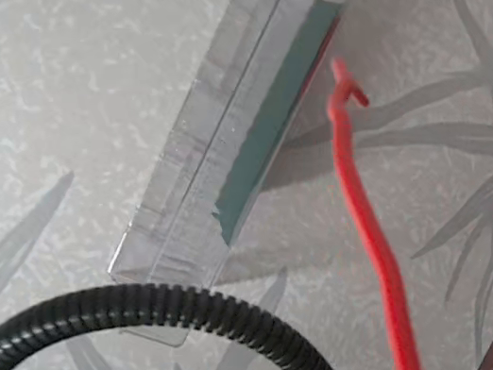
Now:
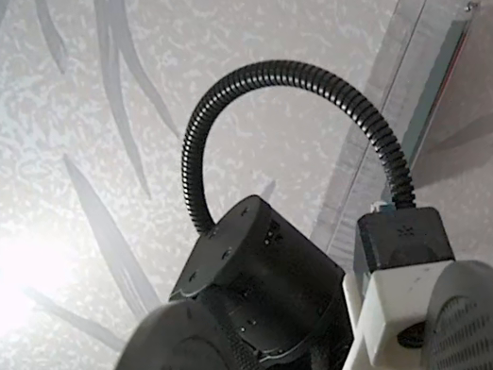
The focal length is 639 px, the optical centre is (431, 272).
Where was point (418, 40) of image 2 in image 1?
[280, 21]
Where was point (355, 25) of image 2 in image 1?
out of view
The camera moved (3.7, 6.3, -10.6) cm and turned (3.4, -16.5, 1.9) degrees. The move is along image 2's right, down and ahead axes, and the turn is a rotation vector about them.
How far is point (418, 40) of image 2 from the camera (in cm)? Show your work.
Same point in image 1: (280, 21)
Lens distortion: small, but non-square pixels can throw off triangulation
Depth ≈ 64.4 cm
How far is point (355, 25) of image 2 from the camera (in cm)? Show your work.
Same point in image 1: out of view, so can't triangulate
Depth ≈ 75.5 cm
